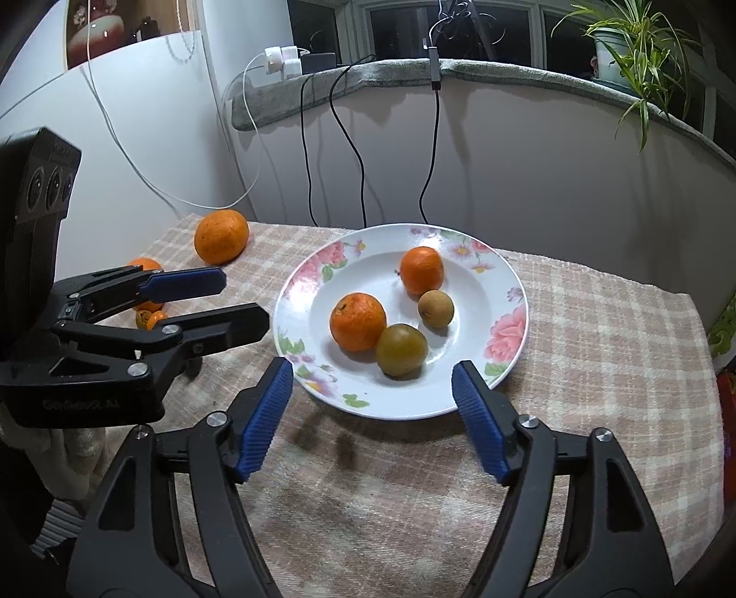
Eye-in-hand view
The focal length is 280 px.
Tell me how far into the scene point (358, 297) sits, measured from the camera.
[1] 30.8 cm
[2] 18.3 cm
2
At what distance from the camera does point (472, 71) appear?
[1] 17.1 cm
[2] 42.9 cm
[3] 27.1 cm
3
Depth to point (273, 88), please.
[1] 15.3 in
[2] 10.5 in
1
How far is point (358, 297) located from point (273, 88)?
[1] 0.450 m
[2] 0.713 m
1
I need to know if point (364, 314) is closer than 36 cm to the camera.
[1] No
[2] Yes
2
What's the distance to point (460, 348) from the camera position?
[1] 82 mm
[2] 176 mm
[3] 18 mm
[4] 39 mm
2
